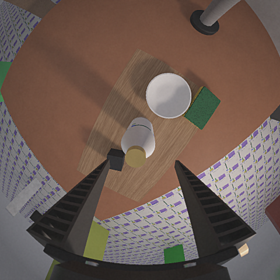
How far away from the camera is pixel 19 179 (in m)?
1.46

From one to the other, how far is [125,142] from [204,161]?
0.29 meters

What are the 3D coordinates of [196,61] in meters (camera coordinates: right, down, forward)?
(0.152, -0.214, 0.273)

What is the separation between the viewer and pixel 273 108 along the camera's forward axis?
283 millimetres

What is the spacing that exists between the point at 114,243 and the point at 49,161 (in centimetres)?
237.2

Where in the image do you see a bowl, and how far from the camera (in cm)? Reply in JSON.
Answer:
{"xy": [168, 96], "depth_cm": 30.8}

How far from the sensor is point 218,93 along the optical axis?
0.974ft

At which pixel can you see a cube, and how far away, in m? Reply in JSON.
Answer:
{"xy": [116, 159], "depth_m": 0.332}

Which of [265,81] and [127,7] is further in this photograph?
[265,81]

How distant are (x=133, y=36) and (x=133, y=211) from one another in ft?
5.38

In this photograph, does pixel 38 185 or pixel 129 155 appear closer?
pixel 129 155

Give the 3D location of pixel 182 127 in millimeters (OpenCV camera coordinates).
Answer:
(118, -37, 337)

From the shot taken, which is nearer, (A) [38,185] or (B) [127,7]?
(B) [127,7]

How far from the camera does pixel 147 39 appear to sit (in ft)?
0.86

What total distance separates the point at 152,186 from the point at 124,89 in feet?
1.06

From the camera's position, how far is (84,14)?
227 mm

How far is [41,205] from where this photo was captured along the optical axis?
1.62m

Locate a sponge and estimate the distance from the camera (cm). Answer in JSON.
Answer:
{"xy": [202, 107], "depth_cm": 29.1}

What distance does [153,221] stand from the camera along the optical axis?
4.819 feet

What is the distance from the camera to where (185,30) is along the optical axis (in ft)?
0.79

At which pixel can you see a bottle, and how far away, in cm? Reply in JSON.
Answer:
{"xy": [139, 140], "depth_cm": 19.8}
